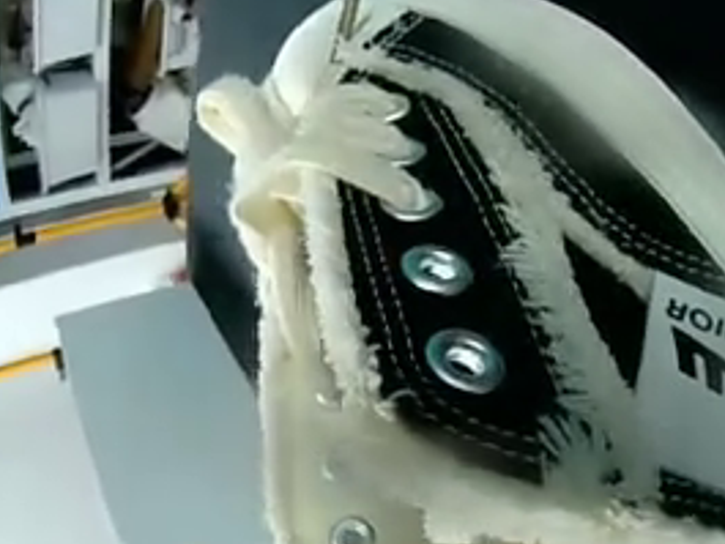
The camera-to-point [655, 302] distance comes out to 8.5 cm.
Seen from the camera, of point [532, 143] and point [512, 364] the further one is point [532, 143].
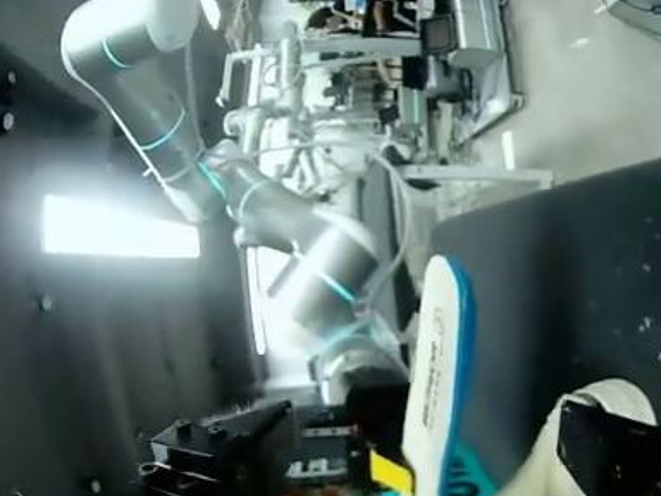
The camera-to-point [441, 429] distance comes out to 14.9 cm.
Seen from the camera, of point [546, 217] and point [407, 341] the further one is point [407, 341].
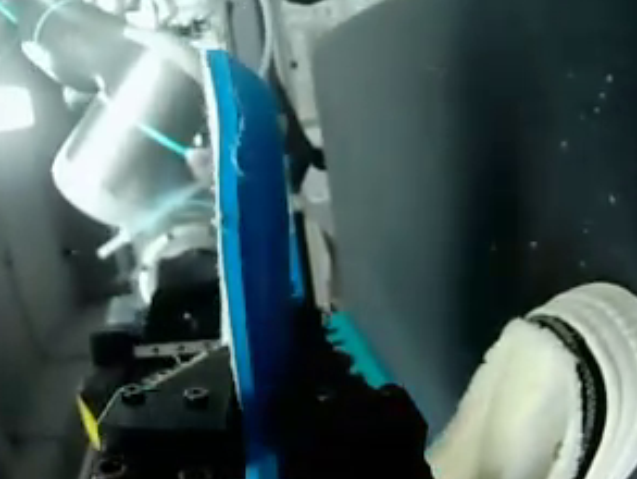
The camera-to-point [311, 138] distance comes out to 127.4 cm.
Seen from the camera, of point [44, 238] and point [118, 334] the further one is point [44, 238].
